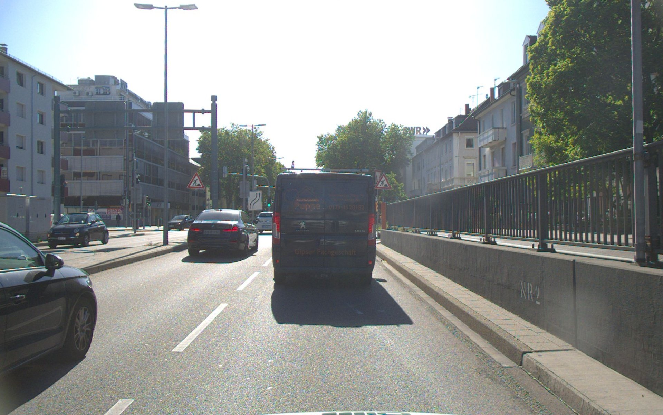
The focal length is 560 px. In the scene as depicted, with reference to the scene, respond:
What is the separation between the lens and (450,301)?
28.5ft

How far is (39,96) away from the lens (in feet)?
177

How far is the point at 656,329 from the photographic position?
426cm

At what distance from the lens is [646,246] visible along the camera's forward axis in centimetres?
475

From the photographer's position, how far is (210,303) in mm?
8874

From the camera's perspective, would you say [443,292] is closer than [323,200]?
Yes

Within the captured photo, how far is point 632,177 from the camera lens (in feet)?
17.0

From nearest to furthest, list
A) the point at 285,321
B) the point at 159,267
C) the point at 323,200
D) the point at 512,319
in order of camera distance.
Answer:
1. the point at 512,319
2. the point at 285,321
3. the point at 323,200
4. the point at 159,267

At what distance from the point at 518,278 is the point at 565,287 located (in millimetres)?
1434

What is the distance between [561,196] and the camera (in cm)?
672

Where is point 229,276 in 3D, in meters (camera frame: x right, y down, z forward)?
(-2.39, 1.54, 12.39)

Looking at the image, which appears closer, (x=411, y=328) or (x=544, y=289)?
(x=544, y=289)

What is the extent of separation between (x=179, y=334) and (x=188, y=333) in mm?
128

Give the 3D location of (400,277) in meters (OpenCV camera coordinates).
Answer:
(1.45, 1.59, 12.71)

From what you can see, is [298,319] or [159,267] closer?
[298,319]

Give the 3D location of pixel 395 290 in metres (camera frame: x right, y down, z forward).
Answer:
(1.11, 1.56, 10.60)

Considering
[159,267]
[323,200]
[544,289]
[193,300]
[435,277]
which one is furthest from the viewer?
[159,267]

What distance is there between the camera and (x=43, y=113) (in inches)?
2153

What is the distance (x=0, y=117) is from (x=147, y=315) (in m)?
47.8

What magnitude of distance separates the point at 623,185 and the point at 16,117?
54823mm

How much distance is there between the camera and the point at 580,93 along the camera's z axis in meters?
23.6

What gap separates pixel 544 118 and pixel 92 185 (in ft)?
227

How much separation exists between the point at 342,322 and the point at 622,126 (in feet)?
56.9
